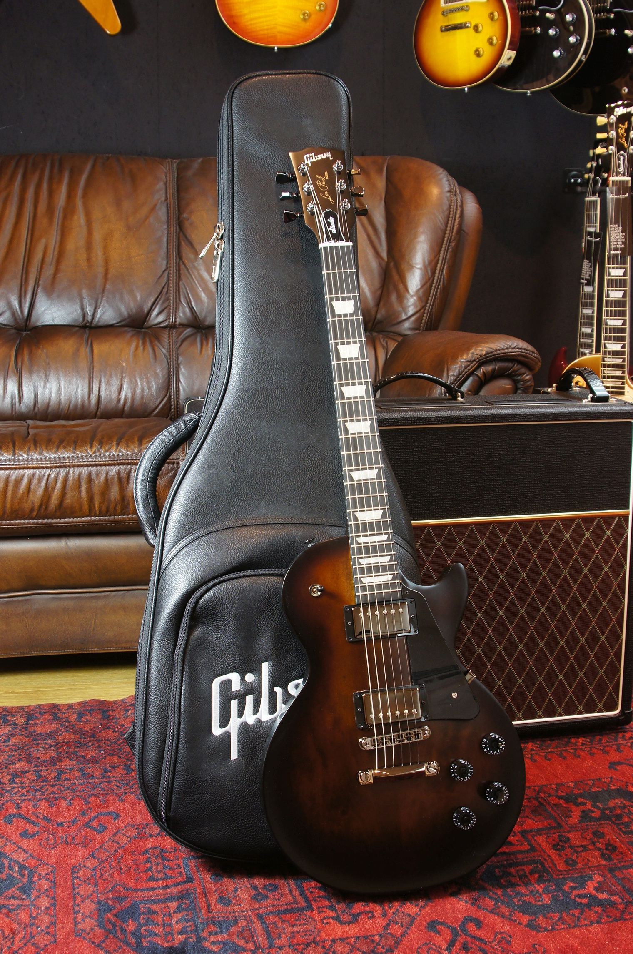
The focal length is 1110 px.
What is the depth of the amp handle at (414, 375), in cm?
187.8
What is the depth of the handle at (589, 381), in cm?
197.1
